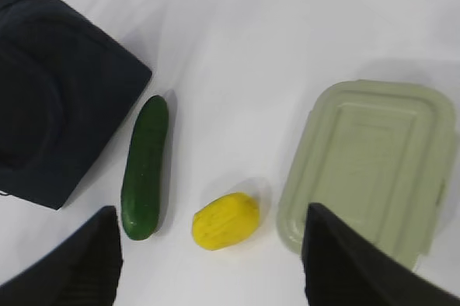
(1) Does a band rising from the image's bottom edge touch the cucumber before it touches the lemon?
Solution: No
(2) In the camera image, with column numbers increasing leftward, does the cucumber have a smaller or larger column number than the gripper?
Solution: Larger
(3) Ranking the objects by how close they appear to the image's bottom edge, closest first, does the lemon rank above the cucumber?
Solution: Yes
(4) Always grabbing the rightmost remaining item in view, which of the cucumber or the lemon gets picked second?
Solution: The cucumber
